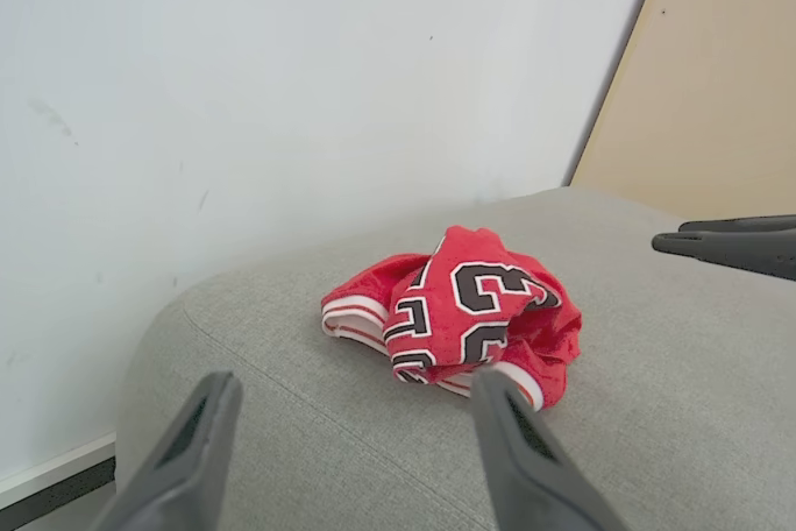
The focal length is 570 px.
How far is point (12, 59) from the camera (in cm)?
41.8
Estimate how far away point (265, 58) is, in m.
0.60
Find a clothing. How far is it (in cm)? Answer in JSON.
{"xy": [456, 310], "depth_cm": 35.2}
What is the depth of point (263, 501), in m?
0.40
